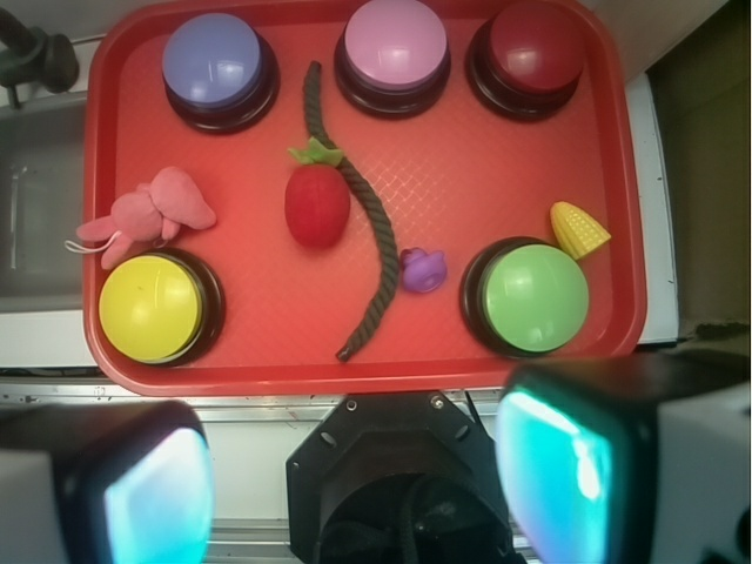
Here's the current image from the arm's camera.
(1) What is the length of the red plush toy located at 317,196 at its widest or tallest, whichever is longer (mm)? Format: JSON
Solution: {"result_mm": 72}
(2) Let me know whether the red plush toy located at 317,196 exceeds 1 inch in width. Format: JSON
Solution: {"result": true}
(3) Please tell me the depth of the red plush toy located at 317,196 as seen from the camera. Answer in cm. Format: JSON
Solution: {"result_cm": 25.5}
